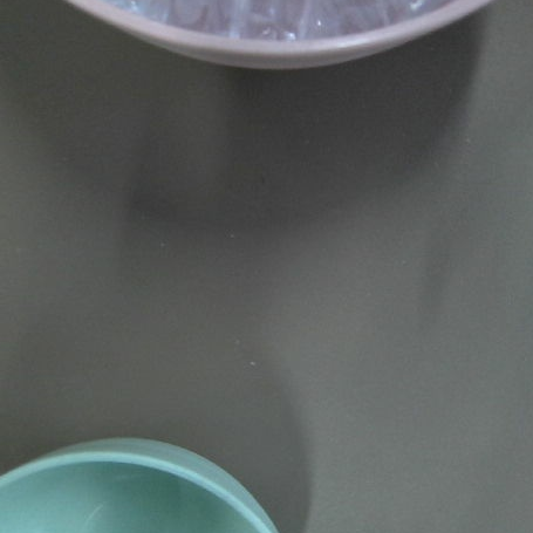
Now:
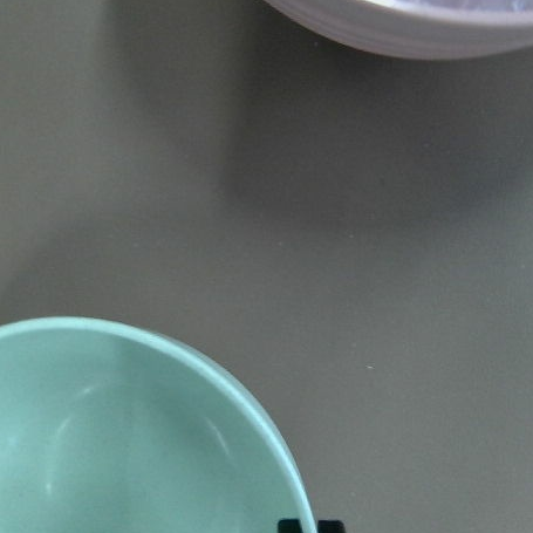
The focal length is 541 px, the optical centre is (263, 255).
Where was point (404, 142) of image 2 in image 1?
[285, 139]
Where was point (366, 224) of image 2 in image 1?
[249, 223]
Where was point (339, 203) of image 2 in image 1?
[221, 202]
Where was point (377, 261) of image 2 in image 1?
[261, 260]
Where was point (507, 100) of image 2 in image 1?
[389, 92]
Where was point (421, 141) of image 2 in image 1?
[302, 137]
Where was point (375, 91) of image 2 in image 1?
[255, 87]
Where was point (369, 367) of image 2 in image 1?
[256, 362]
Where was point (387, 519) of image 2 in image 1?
[276, 503]
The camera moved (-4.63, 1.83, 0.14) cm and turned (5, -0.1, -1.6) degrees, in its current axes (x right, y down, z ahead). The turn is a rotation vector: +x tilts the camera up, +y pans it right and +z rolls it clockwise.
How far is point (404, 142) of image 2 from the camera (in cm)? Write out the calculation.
Match in image 1: (285, 139)
Lens distortion: small
Without the rotation = (285, 139) rotated by (-5, 0.1, 1.6) degrees = (288, 188)
Parallax in x = 288 - 404 = -116 px
Pixels from centre = 288 - 263 = 25 px
Depth = (focal length * move right - pixels from centre * move ahead) / parallax = (541 * (-4.63) - 25 * 0.14) / (-116) = (-2504.83 - 3.5) / (-116) = -2508.33 / (-116) = 21.6 cm
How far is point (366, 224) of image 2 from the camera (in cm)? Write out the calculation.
Match in image 1: (249, 223)
Lens distortion: small
Without the rotation = (249, 223) rotated by (-5, 0.1, 1.6) degrees = (250, 270)
Parallax in x = 250 - 366 = -116 px
Pixels from centre = 250 - 263 = -13 px
Depth = (focal length * move right - pixels from centre * move ahead) / parallax = (541 * (-4.63) - (-13) * 0.14) / (-116) = (-2504.83 - (-1.82)) / (-116) = -2503.01 / (-116) = 21.6 cm
